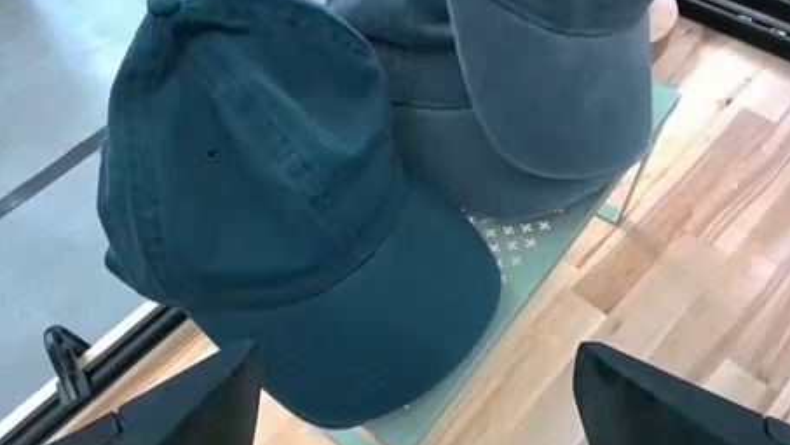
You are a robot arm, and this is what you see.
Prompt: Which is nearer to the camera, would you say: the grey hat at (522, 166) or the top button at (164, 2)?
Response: The top button is closer.

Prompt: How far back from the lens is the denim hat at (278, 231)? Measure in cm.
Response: 26.9 cm, roughly.

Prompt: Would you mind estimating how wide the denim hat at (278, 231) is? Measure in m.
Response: I'd say 0.217 m.

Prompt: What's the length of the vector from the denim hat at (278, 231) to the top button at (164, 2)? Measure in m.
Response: Just about 0.116 m.

